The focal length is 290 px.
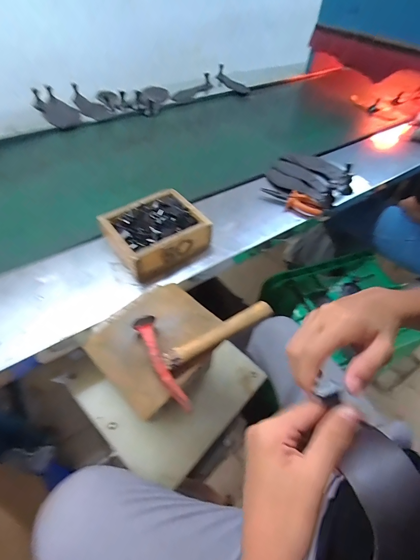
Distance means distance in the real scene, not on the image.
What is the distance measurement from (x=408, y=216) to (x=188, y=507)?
34.18 inches

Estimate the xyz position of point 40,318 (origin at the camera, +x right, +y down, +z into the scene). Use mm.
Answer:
(-291, 66, 493)

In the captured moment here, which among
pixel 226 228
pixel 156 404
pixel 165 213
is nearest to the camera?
pixel 156 404

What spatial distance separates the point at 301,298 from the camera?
81.6 centimetres

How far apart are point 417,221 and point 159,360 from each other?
0.799m

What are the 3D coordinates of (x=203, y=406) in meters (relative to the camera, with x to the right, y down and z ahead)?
(-0.013, 0.230, 0.524)

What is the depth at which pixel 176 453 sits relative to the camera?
48.6 cm

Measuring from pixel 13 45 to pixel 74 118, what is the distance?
104.7cm

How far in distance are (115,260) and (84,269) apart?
61 mm

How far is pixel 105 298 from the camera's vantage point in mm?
533

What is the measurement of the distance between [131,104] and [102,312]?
0.902m

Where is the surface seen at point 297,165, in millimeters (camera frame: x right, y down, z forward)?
(252, -331, 826)

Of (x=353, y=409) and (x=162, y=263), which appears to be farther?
(x=162, y=263)

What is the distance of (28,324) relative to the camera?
0.485m

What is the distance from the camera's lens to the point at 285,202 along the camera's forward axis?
2.336 feet

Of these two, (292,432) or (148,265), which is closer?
(292,432)

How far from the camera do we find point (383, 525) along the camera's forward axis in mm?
178

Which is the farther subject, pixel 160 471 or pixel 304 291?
pixel 304 291

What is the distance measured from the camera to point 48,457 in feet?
2.470

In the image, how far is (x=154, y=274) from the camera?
0.555 metres

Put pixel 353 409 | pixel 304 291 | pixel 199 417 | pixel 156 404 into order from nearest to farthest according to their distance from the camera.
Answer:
pixel 353 409 → pixel 156 404 → pixel 199 417 → pixel 304 291

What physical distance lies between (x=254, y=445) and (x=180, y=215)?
1.508 feet

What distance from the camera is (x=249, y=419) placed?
1.102 metres
